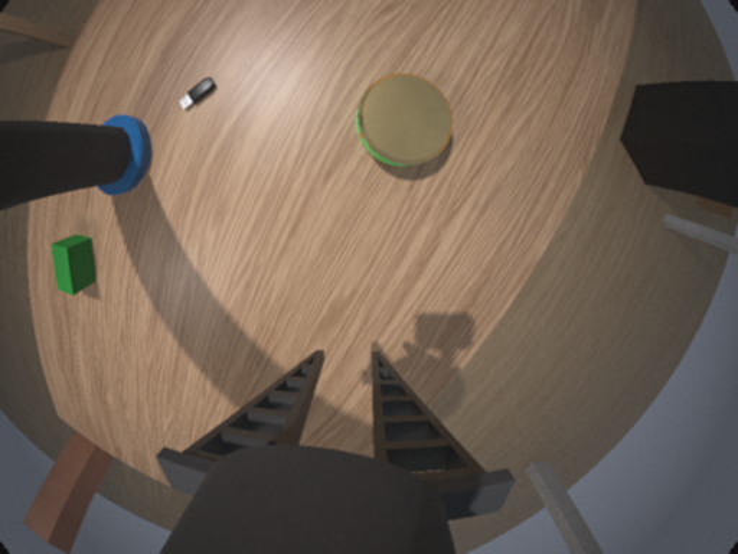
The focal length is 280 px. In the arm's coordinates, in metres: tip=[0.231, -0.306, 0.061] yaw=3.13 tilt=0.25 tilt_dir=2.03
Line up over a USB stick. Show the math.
USB stick: pixel (198, 93)
Where the gripper would land: (341, 270)
Gap right in the image ~ -0.143 m
Gap up in the image ~ 0.190 m
Image right, in the arm's axes = (cos(yaw), sin(yaw)) = (cos(3.13), sin(3.13)) = (-1.000, 0.012)
Image up, in the arm's axes = (-sin(yaw), cos(yaw)) = (-0.012, -1.000)
Move = gap right * image right + gap up * image up = -0.143 * (-1.000, 0.012) + 0.190 * (-0.012, -1.000) = (0.141, -0.192) m
Target = tip + move = (0.231, -0.306) + (0.141, -0.192) = (0.372, -0.498) m
Length of the move = sqrt(0.141**2 + (-0.192)**2) = 0.238 m
Already lined up (within 0.02 m)? 0.238 >= 0.02, so no
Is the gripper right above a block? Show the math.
Block: pixel (74, 263)
Where the gripper would land: (341, 270)
Gap right in the image ~ -0.333 m
Gap up in the image ~ 0.033 m
Image right, in the arm's axes = (cos(yaw), sin(yaw)) = (cos(3.13), sin(3.13)) = (-1.000, 0.012)
Image up, in the arm's axes = (-sin(yaw), cos(yaw)) = (-0.012, -1.000)
Move = gap right * image right + gap up * image up = -0.333 * (-1.000, 0.012) + 0.033 * (-0.012, -1.000) = (0.333, -0.037) m
Target = tip + move = (0.231, -0.306) + (0.333, -0.037) = (0.564, -0.343) m
Length of the move = sqrt(0.333**2 + (-0.037)**2) = 0.335 m
Lined up (within 0.02 m)? 0.335 >= 0.02, so no
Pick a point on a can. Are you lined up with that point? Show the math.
Can: pixel (404, 120)
Where the gripper would land: (341, 270)
Gap right in the image ~ 0.051 m
Gap up in the image ~ 0.146 m
Image right, in the arm's axes = (cos(yaw), sin(yaw)) = (cos(3.13), sin(3.13)) = (-1.000, 0.012)
Image up, in the arm's axes = (-sin(yaw), cos(yaw)) = (-0.012, -1.000)
Move = gap right * image right + gap up * image up = 0.051 * (-1.000, 0.012) + 0.146 * (-0.012, -1.000) = (-0.053, -0.145) m
Target = tip + move = (0.231, -0.306) + (-0.053, -0.145) = (0.178, -0.451) m
Length of the move = sqrt((-0.053)**2 + (-0.145)**2) = 0.154 m
Lined up (within 0.02 m)? 0.154 >= 0.02, so no
